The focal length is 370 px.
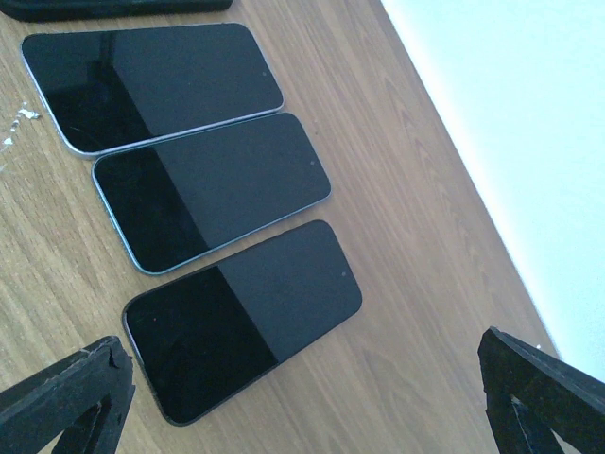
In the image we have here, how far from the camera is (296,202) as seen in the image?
25.3cm

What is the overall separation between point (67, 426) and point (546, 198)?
44.6 centimetres

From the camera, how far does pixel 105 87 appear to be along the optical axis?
0.669 feet

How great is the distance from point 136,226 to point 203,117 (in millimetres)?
82

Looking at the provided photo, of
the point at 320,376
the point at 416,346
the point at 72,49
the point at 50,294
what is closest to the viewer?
the point at 50,294

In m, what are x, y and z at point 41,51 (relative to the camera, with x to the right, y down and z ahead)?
(-0.137, -0.092, 0.191)

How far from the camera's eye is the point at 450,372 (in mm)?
311

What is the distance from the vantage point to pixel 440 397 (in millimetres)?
297

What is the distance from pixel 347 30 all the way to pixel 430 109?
121 mm

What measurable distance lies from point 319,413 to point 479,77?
363mm

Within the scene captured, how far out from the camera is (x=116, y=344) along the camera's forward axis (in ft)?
0.293

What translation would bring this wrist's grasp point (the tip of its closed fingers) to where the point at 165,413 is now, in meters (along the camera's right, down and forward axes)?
(-0.069, 0.059, 0.085)

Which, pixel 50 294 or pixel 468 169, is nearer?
pixel 50 294

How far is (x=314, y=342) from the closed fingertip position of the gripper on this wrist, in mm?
156

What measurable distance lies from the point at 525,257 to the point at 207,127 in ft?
1.265

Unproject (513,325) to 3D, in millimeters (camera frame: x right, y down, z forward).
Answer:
(218, 101, 381)

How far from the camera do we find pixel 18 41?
7.57 inches

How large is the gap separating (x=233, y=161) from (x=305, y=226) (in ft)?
0.212

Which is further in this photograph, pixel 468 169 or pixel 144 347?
pixel 468 169

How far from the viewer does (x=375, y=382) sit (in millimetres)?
265

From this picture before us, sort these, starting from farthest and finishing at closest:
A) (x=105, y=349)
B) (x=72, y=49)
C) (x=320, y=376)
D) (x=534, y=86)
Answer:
(x=534, y=86)
(x=320, y=376)
(x=72, y=49)
(x=105, y=349)

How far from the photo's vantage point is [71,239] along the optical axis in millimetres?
183

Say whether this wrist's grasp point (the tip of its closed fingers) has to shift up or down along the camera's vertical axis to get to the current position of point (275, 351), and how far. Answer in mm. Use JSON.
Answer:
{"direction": "down", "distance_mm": 40}

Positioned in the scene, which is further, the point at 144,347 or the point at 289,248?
the point at 289,248

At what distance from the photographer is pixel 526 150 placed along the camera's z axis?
0.385 metres

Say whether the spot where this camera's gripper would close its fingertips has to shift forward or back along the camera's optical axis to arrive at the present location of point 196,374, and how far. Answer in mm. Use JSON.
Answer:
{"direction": "forward", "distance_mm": 96}

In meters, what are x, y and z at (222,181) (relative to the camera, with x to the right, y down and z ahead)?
(-0.050, -0.029, 0.228)
